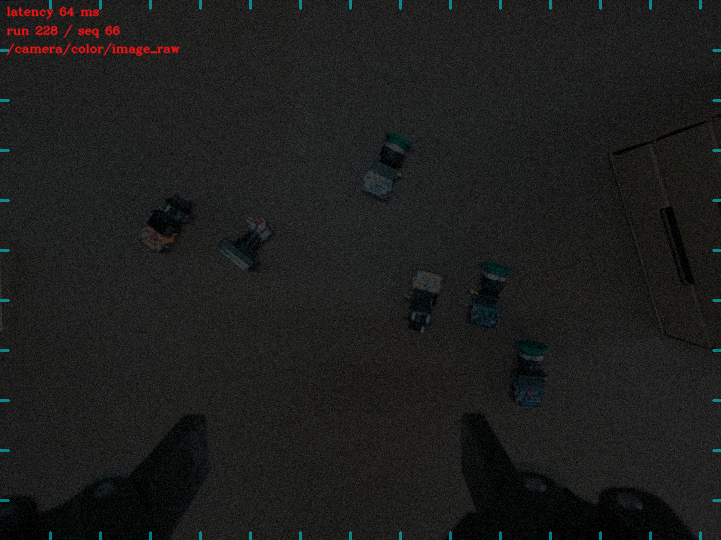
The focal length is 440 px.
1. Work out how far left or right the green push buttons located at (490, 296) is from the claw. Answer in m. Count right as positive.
+0.171
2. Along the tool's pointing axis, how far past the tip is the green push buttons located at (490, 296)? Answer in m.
0.370
